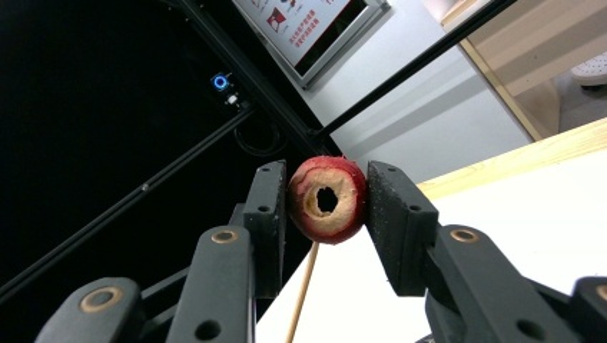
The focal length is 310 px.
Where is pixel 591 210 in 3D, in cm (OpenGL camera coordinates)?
(22.3, -3.1, -23.8)

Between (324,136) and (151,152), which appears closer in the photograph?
(151,152)

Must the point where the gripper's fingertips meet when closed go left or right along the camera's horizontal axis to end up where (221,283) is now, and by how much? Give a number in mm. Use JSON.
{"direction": "left", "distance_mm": 24}

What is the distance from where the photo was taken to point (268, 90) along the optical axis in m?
1.527

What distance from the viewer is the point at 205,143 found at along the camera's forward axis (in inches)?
55.00

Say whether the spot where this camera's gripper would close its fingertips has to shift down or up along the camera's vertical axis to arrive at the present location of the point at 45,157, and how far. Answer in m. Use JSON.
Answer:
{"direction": "up", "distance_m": 0.053}

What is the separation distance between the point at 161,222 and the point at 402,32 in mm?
1295

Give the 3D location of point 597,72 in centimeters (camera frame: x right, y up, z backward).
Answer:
(139.6, 46.9, -146.4)

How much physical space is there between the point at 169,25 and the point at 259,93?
20.96 inches

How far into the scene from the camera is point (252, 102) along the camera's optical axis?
1581mm

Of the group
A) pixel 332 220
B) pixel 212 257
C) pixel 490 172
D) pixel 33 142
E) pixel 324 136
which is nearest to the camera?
pixel 212 257

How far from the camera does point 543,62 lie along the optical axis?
1.189 metres

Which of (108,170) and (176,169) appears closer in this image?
(108,170)

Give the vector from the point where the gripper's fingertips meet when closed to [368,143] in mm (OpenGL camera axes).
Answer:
(369, 164, -1669)

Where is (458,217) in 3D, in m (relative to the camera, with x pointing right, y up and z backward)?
(0.178, -0.053, -0.352)

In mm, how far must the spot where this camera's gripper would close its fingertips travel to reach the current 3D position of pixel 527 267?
219

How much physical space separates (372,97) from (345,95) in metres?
0.439

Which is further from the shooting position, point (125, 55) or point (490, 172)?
point (125, 55)

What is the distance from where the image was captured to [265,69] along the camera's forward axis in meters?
1.622

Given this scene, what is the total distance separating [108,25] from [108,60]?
171 millimetres

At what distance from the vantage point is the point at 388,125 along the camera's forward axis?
165.3cm

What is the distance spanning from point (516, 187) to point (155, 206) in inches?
47.90

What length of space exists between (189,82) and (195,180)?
47.7 cm

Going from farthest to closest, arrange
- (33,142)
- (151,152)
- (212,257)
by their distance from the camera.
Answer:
1. (151,152)
2. (33,142)
3. (212,257)

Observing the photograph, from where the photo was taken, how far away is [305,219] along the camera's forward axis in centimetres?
10.9

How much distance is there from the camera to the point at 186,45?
150.0cm

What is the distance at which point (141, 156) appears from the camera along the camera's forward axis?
1249 mm
